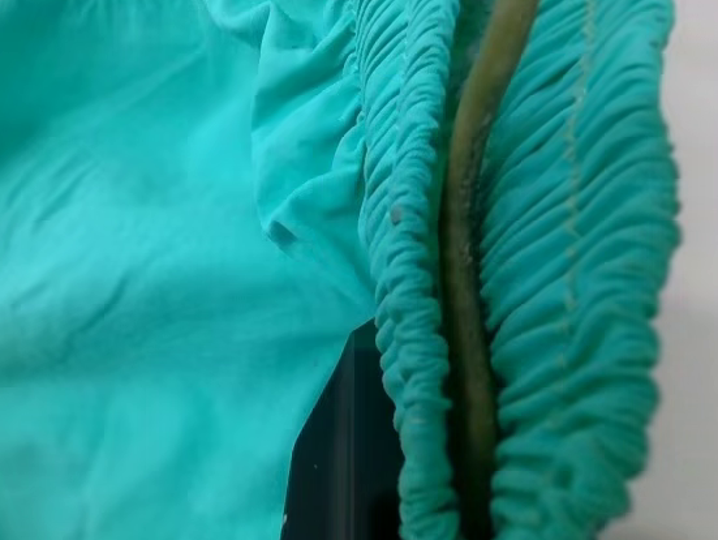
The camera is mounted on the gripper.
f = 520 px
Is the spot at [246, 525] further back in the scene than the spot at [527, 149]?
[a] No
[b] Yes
[b] Yes
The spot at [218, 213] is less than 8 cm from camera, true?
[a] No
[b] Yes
[a] No
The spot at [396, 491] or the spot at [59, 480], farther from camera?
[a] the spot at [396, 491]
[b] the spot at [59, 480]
[b] the spot at [59, 480]
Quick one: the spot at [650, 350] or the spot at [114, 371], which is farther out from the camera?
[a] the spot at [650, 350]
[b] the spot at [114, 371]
[b] the spot at [114, 371]
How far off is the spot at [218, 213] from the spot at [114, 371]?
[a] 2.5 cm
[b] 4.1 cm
[b] 4.1 cm
